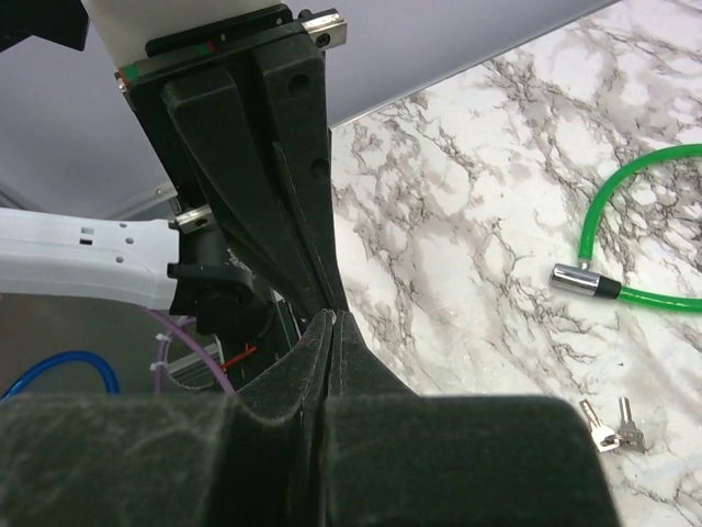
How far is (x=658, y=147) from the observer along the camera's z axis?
466 mm

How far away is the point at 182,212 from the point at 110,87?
1.385ft

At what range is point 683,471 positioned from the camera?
32.1 centimetres

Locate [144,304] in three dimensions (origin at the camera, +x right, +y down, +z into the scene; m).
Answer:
(-0.173, 0.032, 0.354)

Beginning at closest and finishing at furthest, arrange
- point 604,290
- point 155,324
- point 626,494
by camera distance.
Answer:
point 626,494
point 604,290
point 155,324

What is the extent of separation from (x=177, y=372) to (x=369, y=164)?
340 millimetres

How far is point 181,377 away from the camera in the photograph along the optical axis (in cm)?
46.6

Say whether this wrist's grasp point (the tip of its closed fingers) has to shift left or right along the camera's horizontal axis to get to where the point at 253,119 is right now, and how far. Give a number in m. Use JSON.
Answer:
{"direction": "left", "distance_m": 0.028}

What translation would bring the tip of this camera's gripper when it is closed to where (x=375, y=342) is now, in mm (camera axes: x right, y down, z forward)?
(28, 57, 286)

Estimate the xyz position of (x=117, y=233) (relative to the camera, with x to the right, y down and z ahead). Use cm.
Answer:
(-18.4, -2.5, 33.4)

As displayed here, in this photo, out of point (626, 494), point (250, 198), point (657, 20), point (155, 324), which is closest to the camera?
point (250, 198)

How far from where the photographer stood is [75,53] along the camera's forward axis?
0.473 meters

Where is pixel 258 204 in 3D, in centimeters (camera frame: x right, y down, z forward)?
(-3.5, -2.2, 15.7)

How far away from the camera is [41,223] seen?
12.16 inches

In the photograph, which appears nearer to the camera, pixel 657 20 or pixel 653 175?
pixel 653 175

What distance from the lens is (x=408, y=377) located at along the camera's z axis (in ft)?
1.342

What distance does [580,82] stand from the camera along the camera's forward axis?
540 mm

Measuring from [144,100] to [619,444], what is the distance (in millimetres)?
395

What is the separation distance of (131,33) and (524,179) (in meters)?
0.447

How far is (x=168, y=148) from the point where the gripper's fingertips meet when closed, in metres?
0.085

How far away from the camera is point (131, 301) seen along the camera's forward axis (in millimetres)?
349

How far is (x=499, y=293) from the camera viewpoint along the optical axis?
1.403ft

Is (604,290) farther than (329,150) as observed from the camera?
Yes

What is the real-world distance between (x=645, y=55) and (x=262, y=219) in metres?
0.605

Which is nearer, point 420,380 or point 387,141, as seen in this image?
point 420,380

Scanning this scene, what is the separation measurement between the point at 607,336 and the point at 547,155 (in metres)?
0.223

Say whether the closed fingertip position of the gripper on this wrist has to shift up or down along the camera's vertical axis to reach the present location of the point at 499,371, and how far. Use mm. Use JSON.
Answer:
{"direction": "down", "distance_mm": 77}
